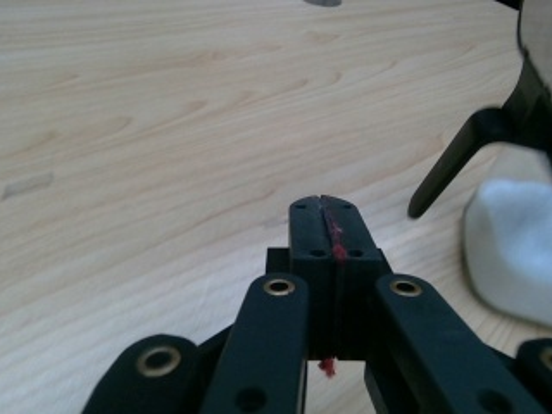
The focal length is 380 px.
1. camera distance: the point at 237,187 less than the point at 406,118?
A) Yes
B) No
A
2. camera distance: the point at 33,33 less than the point at 180,161?
A) No
B) Yes
A
3. camera distance: the point at 214,304 less than the point at 352,352?
A) Yes
B) No
B
4. Depth reading at the point at 202,106?
A) 25.1 centimetres
B) 35.5 centimetres
C) 12.6 centimetres
D) 17.8 centimetres
A
5. What's the straight distance from the point at 352,352 over to the point at 214,304?
A) 4.2 centimetres
B) 2.0 centimetres
C) 9.0 centimetres
C
